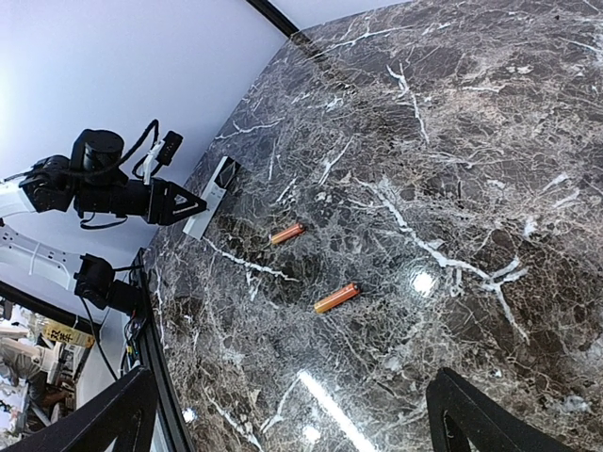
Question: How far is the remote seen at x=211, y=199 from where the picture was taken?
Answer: 54.8 cm.

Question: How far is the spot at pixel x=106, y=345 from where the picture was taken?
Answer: 69.4 cm.

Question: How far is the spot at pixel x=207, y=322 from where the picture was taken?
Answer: 40.9 cm.

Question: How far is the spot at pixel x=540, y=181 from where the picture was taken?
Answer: 18.6 cm.

